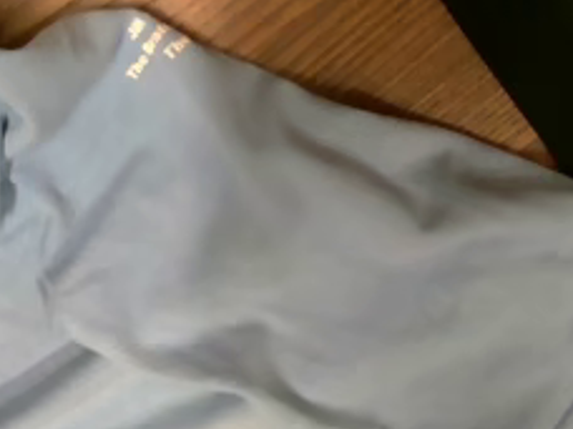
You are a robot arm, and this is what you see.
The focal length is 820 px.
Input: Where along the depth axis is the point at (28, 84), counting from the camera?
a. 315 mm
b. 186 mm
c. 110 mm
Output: a
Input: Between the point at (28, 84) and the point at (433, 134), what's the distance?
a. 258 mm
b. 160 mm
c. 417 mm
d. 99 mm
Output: b
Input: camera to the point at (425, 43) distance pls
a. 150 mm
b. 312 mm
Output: b
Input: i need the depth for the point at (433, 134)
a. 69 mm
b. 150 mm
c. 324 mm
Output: c
